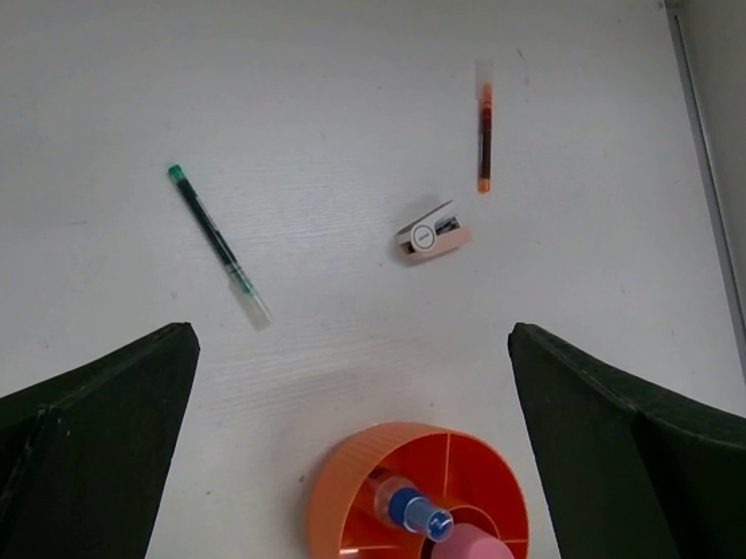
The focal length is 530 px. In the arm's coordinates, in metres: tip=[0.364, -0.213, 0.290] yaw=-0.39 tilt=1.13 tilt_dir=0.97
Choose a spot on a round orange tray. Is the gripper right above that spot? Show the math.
Round orange tray: at (359, 554)
Going straight down, the gripper lands at: (217, 361)
Gap right in the image ≈ 0.084 m
Gap up in the image ≈ -0.125 m
Image right, in the arm's axes = (cos(yaw), sin(yaw)) = (cos(-0.39), sin(-0.39)) = (0.925, -0.380)
Image up, in the arm's axes = (-sin(yaw), cos(yaw)) = (0.380, 0.925)
Move = gap right × image right + gap up × image up = 0.084 × (0.925, -0.380) + (-0.125) × (0.380, 0.925) = (0.030, -0.148) m
Target = tip + move = (0.364, -0.213) + (0.030, -0.148) = (0.394, -0.361) m
Length of the move = √(0.030² + (-0.148)²) = 0.151 m
Lined up (within 0.02 m)? 0.151 ≥ 0.02, so no
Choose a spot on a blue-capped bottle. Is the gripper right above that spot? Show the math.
Blue-capped bottle: at (401, 507)
Going straight down, the gripper lands at: (217, 361)
Gap right in the image ≈ 0.091 m
Gap up in the image ≈ -0.087 m
Image right, in the arm's axes = (cos(yaw), sin(yaw)) = (cos(-0.39), sin(-0.39)) = (0.925, -0.380)
Image up, in the arm's axes = (-sin(yaw), cos(yaw)) = (0.380, 0.925)
Move = gap right × image right + gap up × image up = 0.091 × (0.925, -0.380) + (-0.087) × (0.380, 0.925) = (0.051, -0.115) m
Target = tip + move = (0.364, -0.213) + (0.051, -0.115) = (0.415, -0.328) m
Length of the move = √(0.051² + (-0.115)²) = 0.126 m
Lined up (within 0.02 m)? 0.126 ≥ 0.02, so no
